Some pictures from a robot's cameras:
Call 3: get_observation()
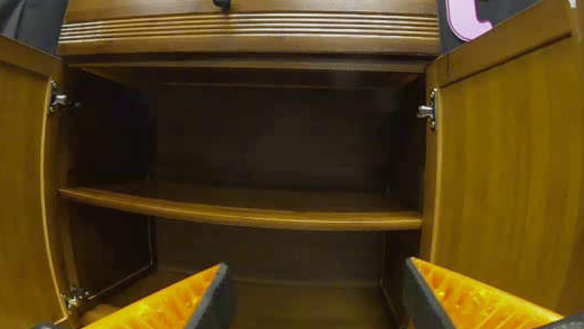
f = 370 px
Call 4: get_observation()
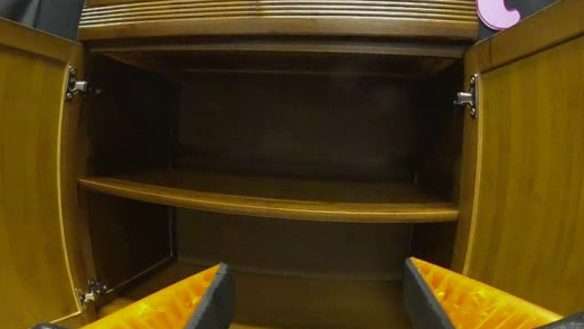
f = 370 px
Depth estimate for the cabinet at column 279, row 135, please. Approx. 79.3 cm
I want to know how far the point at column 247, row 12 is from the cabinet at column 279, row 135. Approx. 40.6 cm
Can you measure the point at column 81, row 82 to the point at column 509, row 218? Approx. 59.9 cm
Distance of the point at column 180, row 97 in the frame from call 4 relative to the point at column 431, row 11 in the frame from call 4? Approx. 60.5 cm
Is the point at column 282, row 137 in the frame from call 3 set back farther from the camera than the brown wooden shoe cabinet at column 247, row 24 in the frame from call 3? Yes
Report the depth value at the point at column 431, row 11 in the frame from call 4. Approx. 39.0 cm
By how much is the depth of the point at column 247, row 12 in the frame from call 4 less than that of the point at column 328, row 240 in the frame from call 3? 43.4 cm
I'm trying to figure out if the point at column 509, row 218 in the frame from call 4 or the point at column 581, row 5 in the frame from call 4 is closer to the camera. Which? The point at column 581, row 5 in the frame from call 4
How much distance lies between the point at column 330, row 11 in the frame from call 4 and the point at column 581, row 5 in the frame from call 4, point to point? Approx. 29.4 cm
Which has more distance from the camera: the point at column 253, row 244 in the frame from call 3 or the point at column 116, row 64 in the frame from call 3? The point at column 253, row 244 in the frame from call 3
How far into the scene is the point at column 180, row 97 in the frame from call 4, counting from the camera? Approx. 80.4 cm
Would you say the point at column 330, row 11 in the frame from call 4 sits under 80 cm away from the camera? Yes
